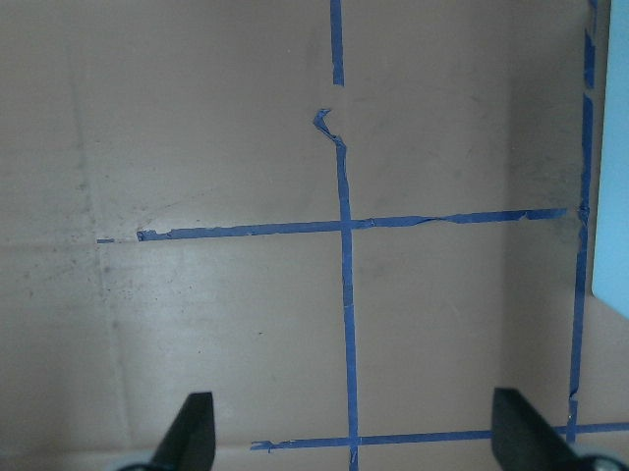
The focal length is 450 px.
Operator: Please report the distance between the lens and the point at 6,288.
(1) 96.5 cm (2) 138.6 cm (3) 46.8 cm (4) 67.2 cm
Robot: (3) 46.8 cm
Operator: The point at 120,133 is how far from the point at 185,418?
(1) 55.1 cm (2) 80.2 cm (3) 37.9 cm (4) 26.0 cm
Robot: (3) 37.9 cm
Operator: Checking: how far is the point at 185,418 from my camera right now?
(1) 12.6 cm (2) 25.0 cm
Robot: (1) 12.6 cm
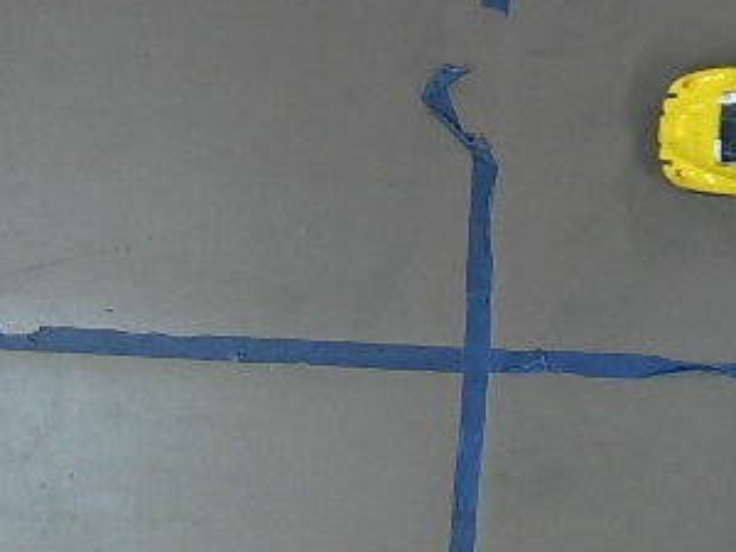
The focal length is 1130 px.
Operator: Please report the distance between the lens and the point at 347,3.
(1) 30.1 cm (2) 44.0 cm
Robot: (2) 44.0 cm
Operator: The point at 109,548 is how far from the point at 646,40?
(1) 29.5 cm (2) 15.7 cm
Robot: (1) 29.5 cm
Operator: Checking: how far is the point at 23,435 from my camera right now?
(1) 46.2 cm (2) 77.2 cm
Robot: (1) 46.2 cm
